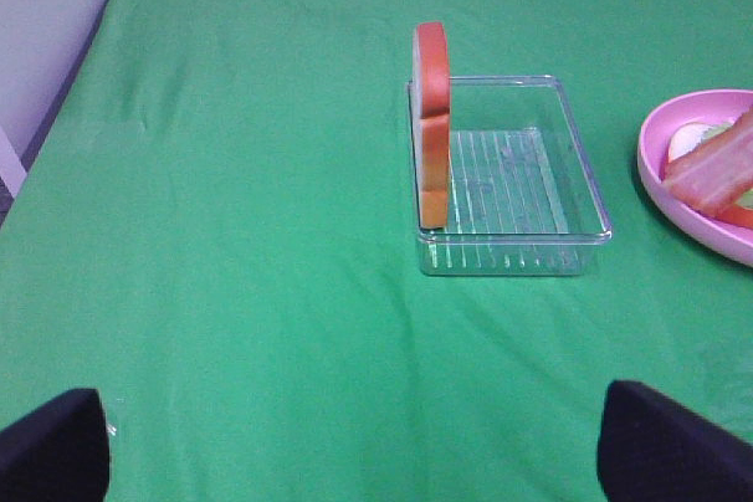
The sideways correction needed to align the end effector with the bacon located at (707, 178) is 26.8 cm to the right.
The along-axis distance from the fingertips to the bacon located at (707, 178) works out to 34.7 cm.
